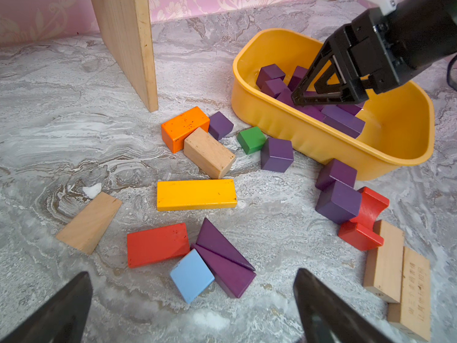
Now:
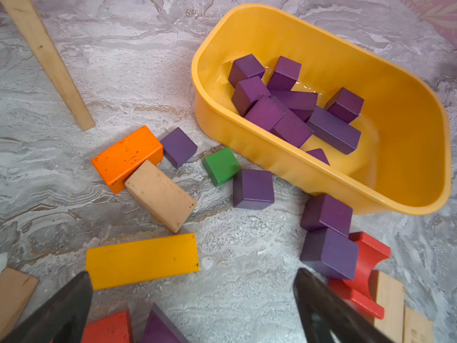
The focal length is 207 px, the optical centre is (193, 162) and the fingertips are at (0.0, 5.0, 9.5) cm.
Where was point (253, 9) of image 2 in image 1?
[276, 32]
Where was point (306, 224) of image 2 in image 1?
[319, 183]
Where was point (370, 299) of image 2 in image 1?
[373, 232]
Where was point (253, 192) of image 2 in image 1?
[278, 153]
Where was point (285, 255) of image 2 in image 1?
[303, 205]
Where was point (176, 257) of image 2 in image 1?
[220, 193]
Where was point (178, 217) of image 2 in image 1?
[222, 163]
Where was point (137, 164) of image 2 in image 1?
[192, 129]
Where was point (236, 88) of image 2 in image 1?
[263, 87]
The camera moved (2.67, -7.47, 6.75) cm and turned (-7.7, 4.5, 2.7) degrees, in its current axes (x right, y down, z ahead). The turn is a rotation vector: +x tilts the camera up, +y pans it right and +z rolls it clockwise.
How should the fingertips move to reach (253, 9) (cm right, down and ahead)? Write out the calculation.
Match in image 1: (276, 32)
Lens distortion: small, but non-square pixels can throw off triangulation
Estimated depth ≈ 24.0 cm
Right of the camera ≈ 7.0 cm
Down from the camera ≈ -16.5 cm
Offset = (right, down, depth) − fingertips = (7.0, -16.5, 24.0) − (0.0, 5.0, 9.5) = (7.0, -21.5, 14.5) cm
Between the fingers? no
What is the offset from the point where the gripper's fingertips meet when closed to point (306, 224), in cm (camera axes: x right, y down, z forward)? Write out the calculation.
Match in image 1: (319, 183)
Lens distortion: small
Corrected for the turn = (319, 183) rotated by (7.7, -4.5, -2.7) degrees = (298, 149)
Shift in y = 149 − 224 = -75 px
Pixels from centre = 149 − 162 = -13 px
Depth = (focal length × move down − pixels from centre × move ahead) / shift = (207 × (-7.47) − (-13) × 6.75) / (-75) = (-1546.29 − (-87.75)) / (-75) = -1458.54 / (-75) = 19.4 cm
Right of the camera ≈ 10.5 cm
Down from the camera ≈ 5.5 cm
Offset = (right, down, depth) − fingertips = (10.5, 5.5, 19.4) − (0.0, 5.0, 9.5) = (10.5, 0.5, 9.9) cm
Between the fingers? no
